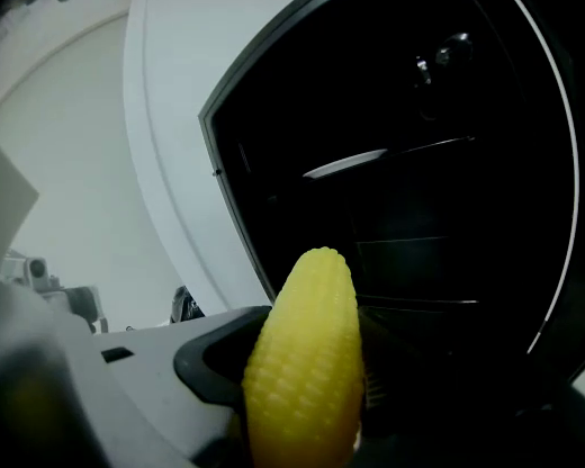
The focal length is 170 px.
In the depth comparison of the spot at pixel column 318, row 268 and the spot at pixel column 187, row 122, the closer one is the spot at pixel column 318, row 268.
The z-distance from the camera to the spot at pixel column 172, row 302 is 81.2 cm.
By my estimate, the spot at pixel column 326, row 280 is 10.1 cm from the camera.
